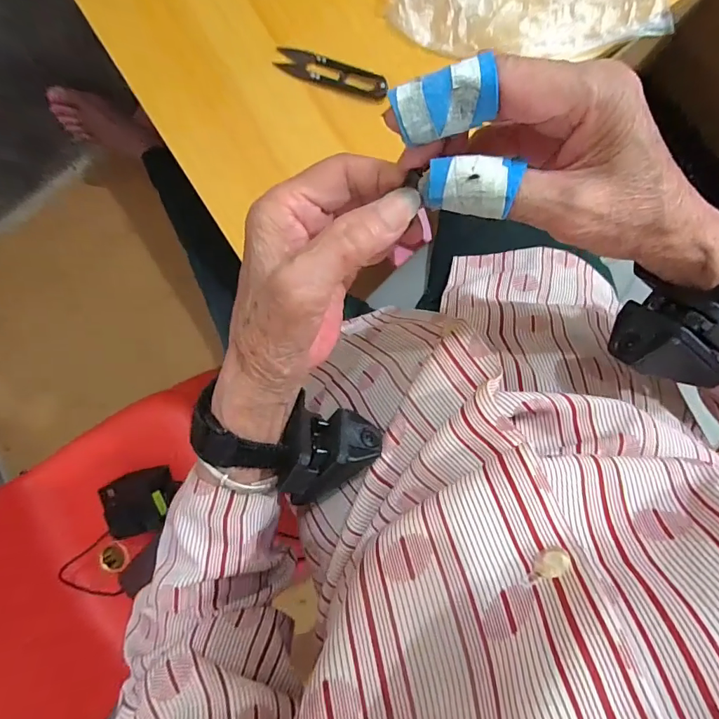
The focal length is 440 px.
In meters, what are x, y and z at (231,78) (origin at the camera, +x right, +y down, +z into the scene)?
(-0.109, -0.244, 0.386)

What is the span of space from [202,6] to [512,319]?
38.2 centimetres

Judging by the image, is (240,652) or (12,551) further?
(12,551)

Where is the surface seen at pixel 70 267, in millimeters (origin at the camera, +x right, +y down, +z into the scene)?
(-613, -199, 998)

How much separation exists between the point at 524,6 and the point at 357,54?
0.139m

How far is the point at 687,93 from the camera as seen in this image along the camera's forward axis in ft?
2.375

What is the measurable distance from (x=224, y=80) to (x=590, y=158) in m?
0.346

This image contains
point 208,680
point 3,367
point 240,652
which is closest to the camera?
point 208,680

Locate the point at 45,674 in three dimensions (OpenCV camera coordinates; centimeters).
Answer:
(-38.0, 38.4, 58.6)

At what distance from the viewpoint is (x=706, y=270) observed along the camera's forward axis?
18.6cm

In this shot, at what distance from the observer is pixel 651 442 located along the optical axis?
0.724ft

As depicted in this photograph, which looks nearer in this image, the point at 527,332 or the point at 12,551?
the point at 527,332

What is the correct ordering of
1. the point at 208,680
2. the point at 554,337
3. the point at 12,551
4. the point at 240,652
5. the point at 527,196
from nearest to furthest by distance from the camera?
the point at 527,196 < the point at 208,680 < the point at 240,652 < the point at 554,337 < the point at 12,551

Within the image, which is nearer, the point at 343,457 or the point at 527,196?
the point at 527,196

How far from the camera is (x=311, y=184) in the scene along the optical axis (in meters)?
0.196

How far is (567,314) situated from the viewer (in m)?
0.306

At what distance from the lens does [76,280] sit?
1.008 metres

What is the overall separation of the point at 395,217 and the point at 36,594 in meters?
0.682

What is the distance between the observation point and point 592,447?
8.64 inches

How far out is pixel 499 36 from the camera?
0.341 m

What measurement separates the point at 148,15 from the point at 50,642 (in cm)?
71.4

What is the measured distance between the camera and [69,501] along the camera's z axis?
25.32 inches

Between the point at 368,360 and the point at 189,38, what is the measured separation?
32.7cm
